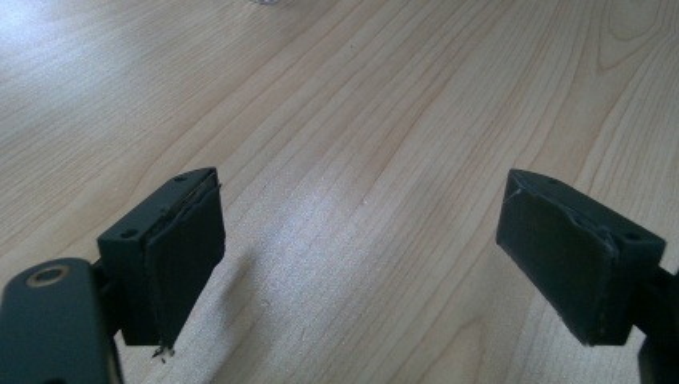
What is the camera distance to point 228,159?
0.451ft

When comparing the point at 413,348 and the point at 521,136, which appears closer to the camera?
the point at 413,348

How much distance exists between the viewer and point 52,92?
0.494 feet

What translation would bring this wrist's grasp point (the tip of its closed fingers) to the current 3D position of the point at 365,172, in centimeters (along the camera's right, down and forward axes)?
(0.0, -1.0, 2.5)

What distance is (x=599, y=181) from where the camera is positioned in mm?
138

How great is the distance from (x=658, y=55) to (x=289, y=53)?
0.185 metres

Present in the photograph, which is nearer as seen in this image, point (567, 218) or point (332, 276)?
point (567, 218)

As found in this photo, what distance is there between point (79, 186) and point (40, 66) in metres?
0.072

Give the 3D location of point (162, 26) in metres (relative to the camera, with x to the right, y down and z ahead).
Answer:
(-0.088, -0.083, 0.172)

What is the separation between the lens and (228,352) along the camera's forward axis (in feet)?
0.346

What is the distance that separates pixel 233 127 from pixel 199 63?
0.042 metres

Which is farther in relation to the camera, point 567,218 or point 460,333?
point 460,333

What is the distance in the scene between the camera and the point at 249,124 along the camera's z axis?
14.6 cm

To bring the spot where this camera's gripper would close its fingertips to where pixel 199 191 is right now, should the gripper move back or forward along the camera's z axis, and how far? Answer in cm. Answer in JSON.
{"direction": "back", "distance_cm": 2.7}

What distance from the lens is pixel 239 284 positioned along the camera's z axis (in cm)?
11.5

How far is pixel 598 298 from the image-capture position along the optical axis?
6.8 cm

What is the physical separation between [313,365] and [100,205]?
0.095 metres

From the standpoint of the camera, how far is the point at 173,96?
0.151 m

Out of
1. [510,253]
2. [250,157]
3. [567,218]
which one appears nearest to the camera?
[567,218]

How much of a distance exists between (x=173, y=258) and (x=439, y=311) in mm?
82

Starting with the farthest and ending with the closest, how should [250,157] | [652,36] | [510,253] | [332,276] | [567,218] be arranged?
[652,36]
[250,157]
[332,276]
[510,253]
[567,218]

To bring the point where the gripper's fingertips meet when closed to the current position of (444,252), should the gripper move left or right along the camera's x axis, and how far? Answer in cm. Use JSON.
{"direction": "right", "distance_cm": 2.7}

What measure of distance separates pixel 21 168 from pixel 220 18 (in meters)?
0.110

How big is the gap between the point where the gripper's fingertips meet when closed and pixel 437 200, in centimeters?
3.4

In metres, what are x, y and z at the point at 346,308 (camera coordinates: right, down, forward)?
(0.002, 0.038, 0.113)

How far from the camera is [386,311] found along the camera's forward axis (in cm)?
11.3

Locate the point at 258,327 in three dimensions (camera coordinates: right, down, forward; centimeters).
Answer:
(-2.6, 4.3, 10.9)
